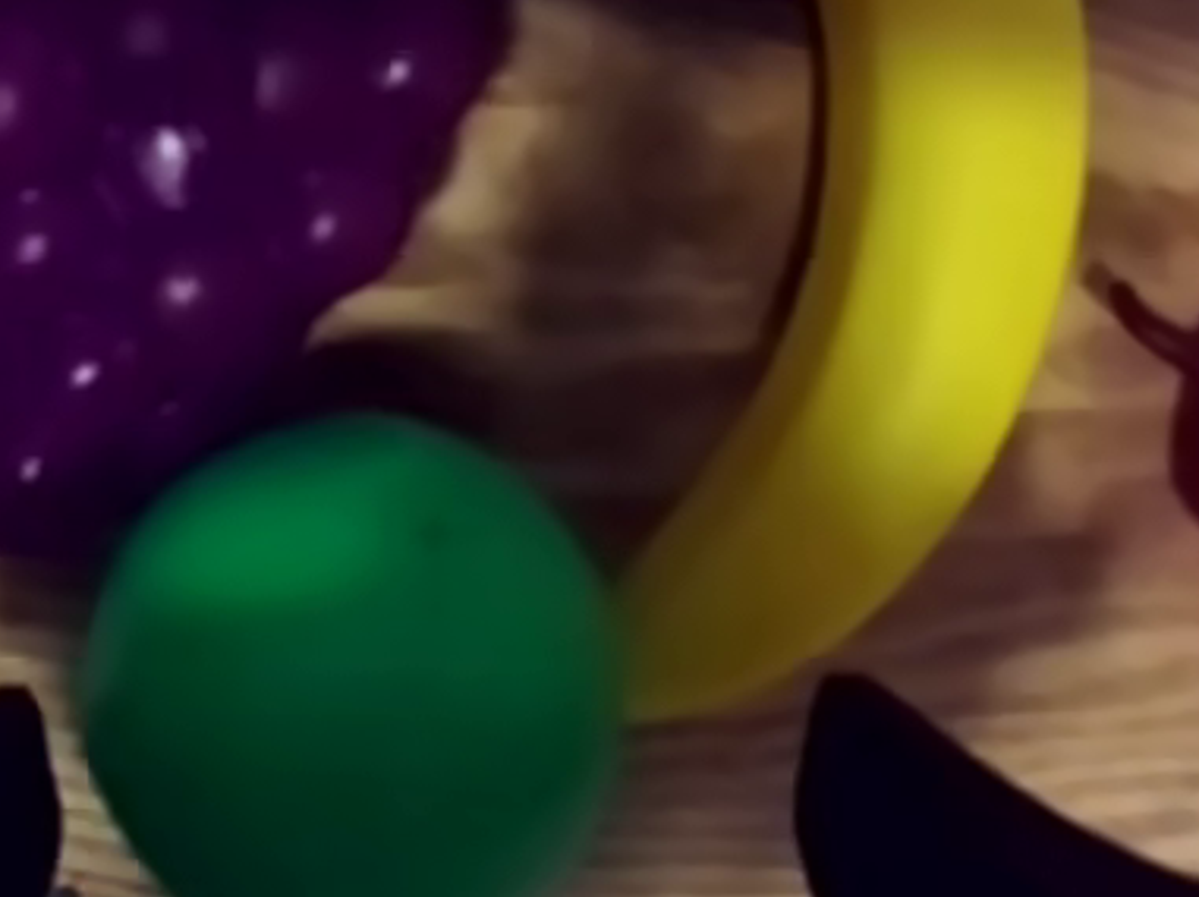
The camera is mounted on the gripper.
Which way, left or right in the image, would the purple grapes near <171, 149> be shoved if the yellow banana were pushed straight into it?
Left.
If a divider is placed between the yellow banana and the purple grapes near <171, 149>, on which side of it in the image does the purple grapes near <171, 149> end up, right or left?
Left.
If the items were listed from top to bottom as they appear in the image, would the yellow banana come before the green pear?
Yes.
After the wrist spins the camera 360 degrees about its viewing axis, where does the green pear appear, left or right?
Left.
If the photo were flipped upside down, which of the green pear or the purple grapes near <171, 149> would end up nearer the bottom edge?
The purple grapes.
